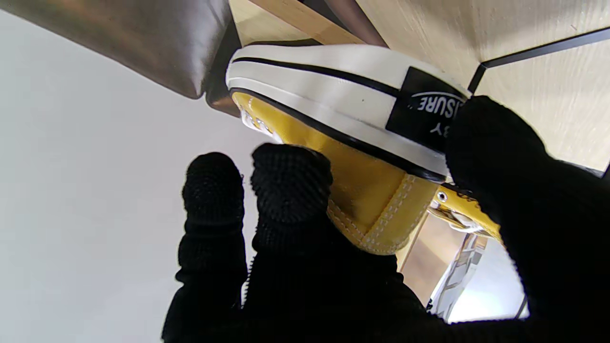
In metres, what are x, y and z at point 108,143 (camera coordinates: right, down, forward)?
(-0.181, -0.023, 0.231)

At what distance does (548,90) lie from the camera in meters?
0.341

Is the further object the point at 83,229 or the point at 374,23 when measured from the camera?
the point at 374,23

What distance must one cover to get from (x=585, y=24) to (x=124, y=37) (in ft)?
1.331

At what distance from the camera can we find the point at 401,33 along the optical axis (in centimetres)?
34.8

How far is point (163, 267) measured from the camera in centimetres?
28.4

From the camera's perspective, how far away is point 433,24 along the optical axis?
0.310 metres

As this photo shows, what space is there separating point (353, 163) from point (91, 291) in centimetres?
29.8

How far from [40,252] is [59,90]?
13.8cm

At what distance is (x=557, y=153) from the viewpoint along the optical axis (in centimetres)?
51.1

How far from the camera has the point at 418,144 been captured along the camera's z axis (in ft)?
0.284

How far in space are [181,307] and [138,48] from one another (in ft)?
0.753

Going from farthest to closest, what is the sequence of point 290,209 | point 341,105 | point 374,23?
point 374,23 → point 341,105 → point 290,209

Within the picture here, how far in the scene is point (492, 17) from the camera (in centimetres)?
26.6

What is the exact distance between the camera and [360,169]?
96mm

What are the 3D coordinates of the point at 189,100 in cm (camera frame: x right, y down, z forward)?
(-12.5, -7.0, 26.6)

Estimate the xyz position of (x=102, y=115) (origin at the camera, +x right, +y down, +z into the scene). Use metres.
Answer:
(-0.181, -0.047, 0.224)

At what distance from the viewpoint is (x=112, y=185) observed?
0.240 meters

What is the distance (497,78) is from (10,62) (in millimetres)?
508

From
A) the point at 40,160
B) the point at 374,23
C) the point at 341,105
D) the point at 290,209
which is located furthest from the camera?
the point at 374,23

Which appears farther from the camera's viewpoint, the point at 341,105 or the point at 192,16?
the point at 192,16

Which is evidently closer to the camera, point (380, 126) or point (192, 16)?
point (380, 126)

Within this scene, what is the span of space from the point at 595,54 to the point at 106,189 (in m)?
0.490
